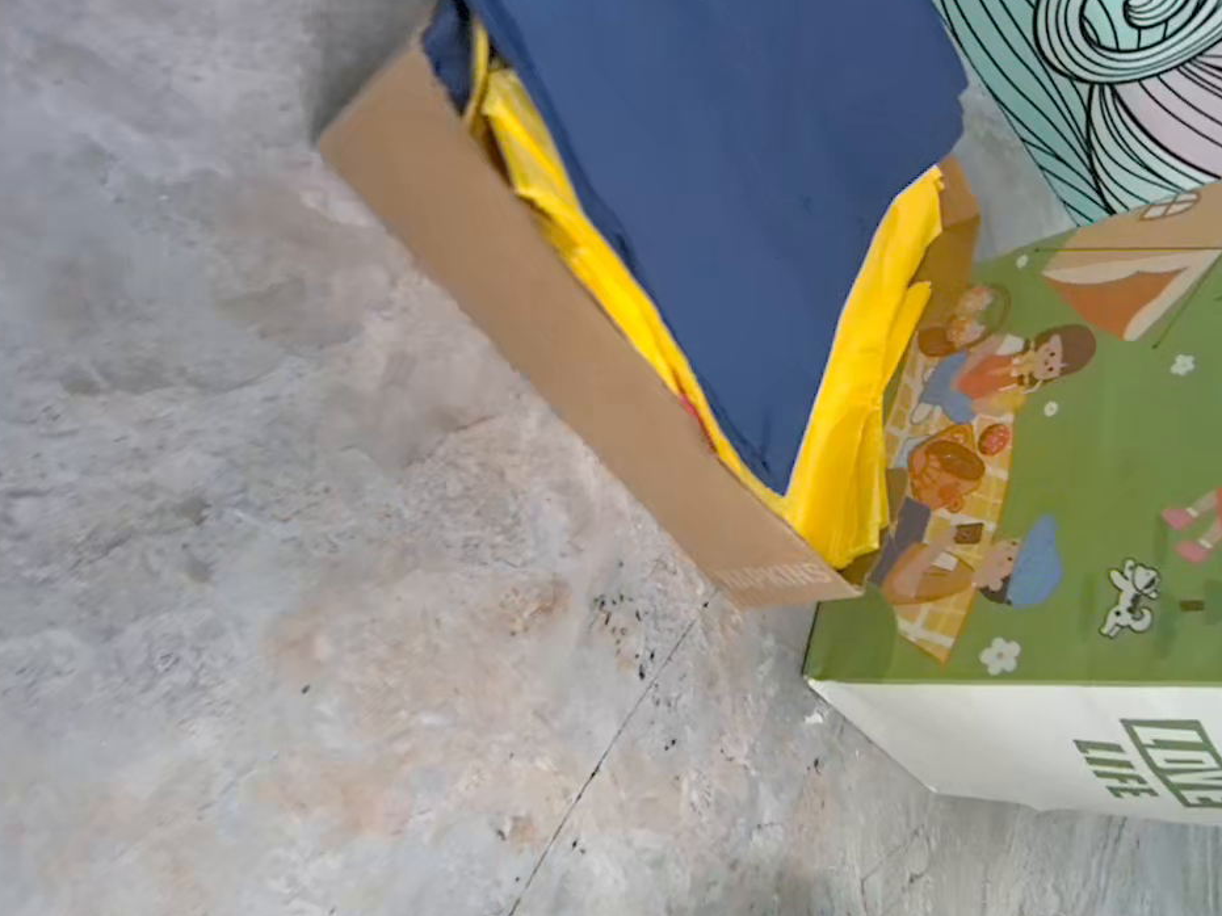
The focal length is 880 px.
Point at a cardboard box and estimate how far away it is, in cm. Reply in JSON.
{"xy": [399, 148], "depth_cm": 22.8}
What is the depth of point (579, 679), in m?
0.279
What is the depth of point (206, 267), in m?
0.219
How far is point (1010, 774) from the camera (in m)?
0.349
